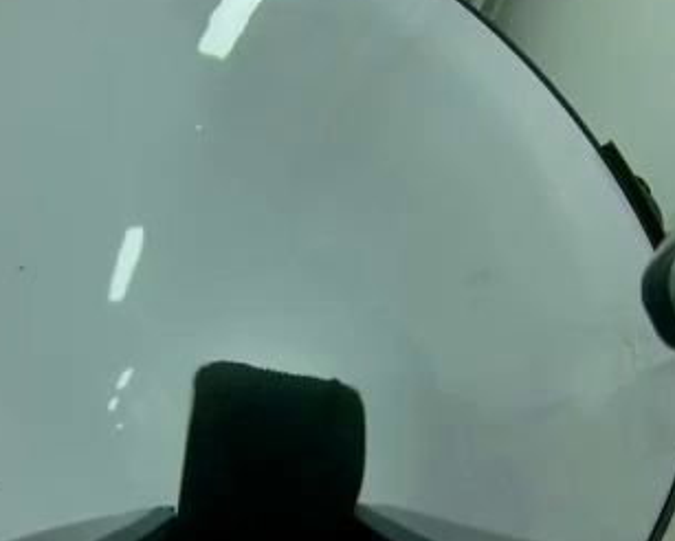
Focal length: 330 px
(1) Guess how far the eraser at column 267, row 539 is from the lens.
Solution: Approx. 7.5 cm.
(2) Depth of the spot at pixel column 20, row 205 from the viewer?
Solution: Approx. 12.3 cm.
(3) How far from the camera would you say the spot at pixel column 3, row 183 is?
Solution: Approx. 12.3 cm.
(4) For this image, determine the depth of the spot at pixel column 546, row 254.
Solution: Approx. 20.3 cm.
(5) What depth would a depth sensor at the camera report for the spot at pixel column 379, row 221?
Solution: Approx. 17.5 cm.
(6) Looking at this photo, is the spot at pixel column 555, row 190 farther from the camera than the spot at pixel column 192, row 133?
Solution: Yep.
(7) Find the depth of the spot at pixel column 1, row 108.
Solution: Approx. 13.7 cm.
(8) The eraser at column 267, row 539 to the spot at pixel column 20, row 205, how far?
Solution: Approx. 18.7 cm.
